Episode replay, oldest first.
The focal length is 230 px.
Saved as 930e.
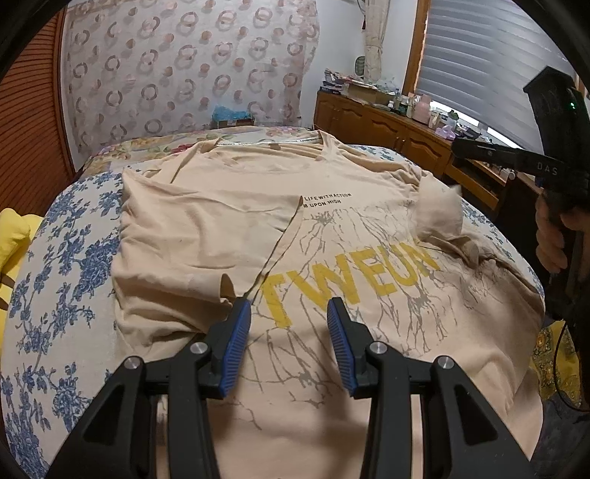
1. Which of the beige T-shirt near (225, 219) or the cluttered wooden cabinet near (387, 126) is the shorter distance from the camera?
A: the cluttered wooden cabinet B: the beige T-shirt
B
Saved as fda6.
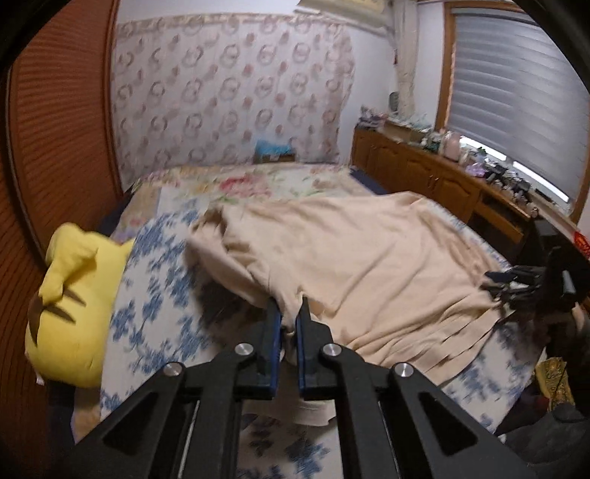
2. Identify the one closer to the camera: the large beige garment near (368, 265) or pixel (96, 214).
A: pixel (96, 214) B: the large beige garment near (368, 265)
B
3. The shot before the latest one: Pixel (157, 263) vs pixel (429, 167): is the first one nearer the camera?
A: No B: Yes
B
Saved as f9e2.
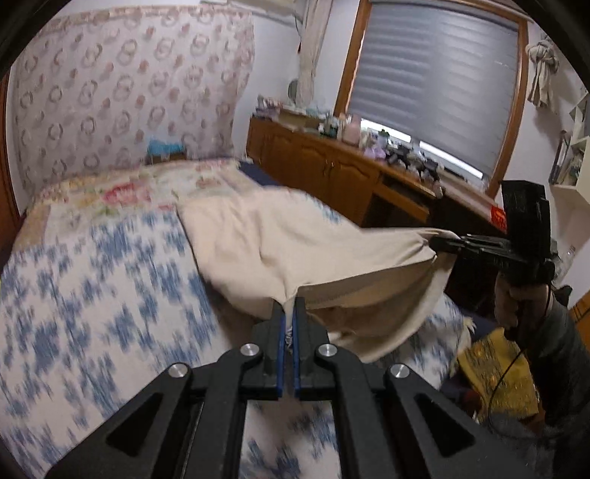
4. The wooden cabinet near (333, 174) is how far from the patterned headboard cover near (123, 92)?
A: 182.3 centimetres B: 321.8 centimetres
A
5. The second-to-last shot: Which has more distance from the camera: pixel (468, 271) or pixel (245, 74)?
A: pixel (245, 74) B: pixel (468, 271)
A
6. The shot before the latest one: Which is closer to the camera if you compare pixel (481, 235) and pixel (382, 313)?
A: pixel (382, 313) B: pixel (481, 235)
A
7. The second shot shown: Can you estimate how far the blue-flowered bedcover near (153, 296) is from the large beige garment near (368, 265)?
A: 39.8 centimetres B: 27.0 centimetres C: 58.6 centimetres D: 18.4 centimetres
B
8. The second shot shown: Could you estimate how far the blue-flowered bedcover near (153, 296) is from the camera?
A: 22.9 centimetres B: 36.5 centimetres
A
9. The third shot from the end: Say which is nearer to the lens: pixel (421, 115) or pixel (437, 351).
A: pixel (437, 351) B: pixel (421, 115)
A
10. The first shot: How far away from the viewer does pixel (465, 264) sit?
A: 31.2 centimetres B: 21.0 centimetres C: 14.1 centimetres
B
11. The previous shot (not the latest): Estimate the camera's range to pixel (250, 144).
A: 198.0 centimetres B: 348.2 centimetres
A
